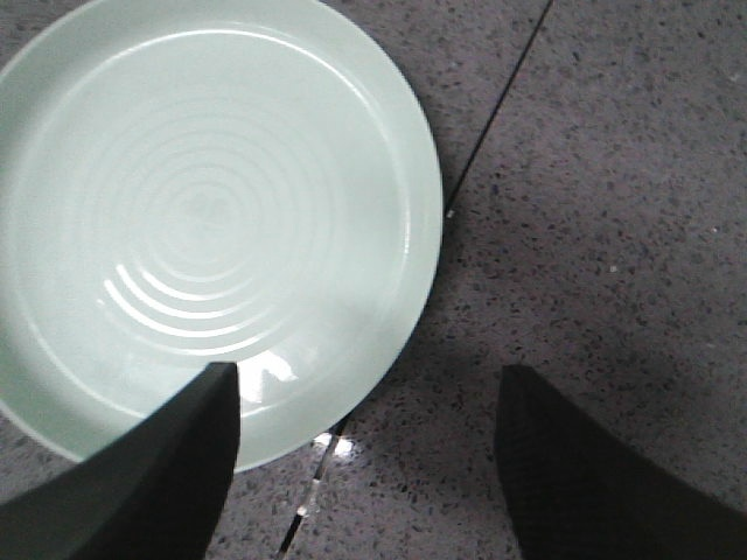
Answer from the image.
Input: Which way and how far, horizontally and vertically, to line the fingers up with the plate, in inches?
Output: 2.3 inches left and 0.8 inches up to line up with the plate.
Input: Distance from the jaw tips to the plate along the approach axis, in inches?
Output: The plate is 5.0 inches ahead.
